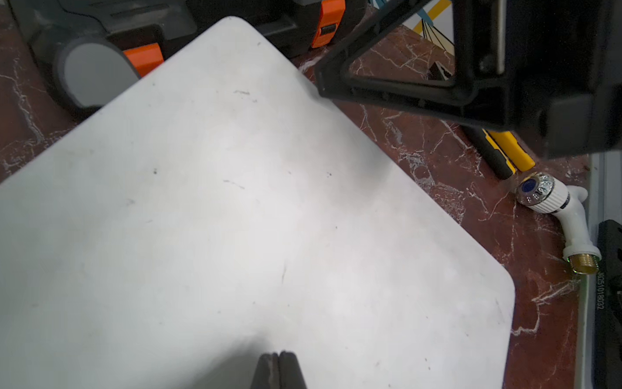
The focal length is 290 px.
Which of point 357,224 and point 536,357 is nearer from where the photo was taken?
point 357,224

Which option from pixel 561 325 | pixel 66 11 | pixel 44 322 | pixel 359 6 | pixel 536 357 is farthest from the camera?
pixel 359 6

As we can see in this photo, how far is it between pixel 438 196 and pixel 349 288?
0.255 m

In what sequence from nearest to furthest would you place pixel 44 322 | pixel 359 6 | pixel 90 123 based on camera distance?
pixel 44 322 → pixel 90 123 → pixel 359 6

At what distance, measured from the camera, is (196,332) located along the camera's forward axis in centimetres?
9.3

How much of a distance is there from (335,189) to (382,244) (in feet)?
0.105

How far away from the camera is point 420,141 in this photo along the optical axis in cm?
37.8

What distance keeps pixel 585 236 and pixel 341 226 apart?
1.140 feet

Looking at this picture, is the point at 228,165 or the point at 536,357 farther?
the point at 536,357

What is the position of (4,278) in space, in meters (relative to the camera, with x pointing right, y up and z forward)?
(-0.090, -0.023, 0.076)

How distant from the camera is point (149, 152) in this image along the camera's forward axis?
4.17 inches

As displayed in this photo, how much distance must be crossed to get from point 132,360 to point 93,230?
0.134 ft

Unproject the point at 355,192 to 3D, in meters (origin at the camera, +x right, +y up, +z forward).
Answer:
(0.020, 0.001, 0.143)

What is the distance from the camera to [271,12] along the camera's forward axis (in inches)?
13.28

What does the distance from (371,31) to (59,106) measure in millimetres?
295

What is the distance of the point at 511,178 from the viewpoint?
392 millimetres

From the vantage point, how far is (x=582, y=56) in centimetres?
9.4

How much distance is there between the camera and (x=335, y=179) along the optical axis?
140mm

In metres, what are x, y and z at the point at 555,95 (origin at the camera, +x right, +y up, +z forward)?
(0.072, 0.028, 0.097)

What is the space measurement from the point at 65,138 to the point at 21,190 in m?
0.021

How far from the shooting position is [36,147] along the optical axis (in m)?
0.232

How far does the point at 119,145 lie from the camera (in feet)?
0.335

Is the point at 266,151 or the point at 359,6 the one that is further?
the point at 359,6
